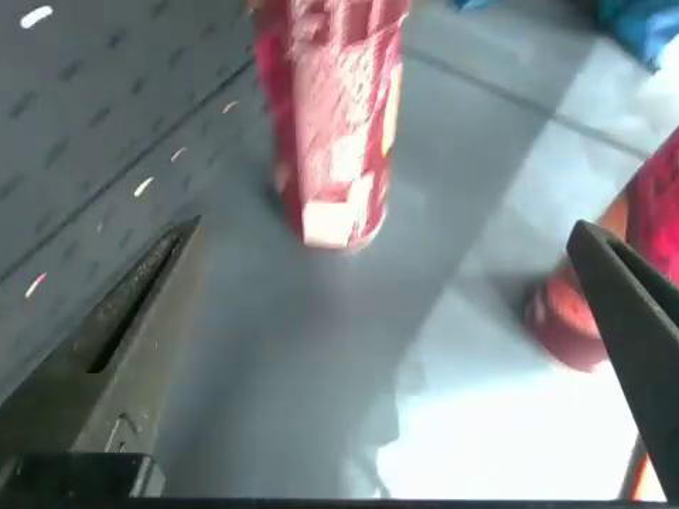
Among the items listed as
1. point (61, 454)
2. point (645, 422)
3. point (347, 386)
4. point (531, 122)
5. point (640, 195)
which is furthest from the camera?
point (531, 122)

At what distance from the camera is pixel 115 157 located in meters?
0.238

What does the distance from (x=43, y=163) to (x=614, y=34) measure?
44.5 centimetres

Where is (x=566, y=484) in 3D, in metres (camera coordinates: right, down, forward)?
(0.111, 0.113, 0.220)

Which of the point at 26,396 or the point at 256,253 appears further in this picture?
the point at 256,253

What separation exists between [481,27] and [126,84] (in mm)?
310

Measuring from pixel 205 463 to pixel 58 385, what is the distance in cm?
16.5

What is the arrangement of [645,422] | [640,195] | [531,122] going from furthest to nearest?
[531,122] > [640,195] > [645,422]

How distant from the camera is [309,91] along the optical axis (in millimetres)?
187

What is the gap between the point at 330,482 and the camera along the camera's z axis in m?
0.216

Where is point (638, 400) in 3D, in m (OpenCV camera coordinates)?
(0.060, 0.029, 0.089)

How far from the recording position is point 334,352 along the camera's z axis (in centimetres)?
24.6

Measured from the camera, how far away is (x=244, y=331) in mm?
249

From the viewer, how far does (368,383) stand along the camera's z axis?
23.9 centimetres

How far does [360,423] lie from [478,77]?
0.283 m

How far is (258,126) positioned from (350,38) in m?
0.163

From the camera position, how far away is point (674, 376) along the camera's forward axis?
79mm

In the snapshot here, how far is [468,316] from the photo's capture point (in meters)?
0.261

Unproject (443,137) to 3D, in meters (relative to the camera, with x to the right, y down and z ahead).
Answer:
(0.074, -0.083, 0.328)

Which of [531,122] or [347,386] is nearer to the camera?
[347,386]

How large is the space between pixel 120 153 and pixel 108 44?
0.178ft

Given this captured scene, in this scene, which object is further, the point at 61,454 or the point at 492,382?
the point at 492,382

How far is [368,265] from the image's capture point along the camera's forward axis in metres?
0.273
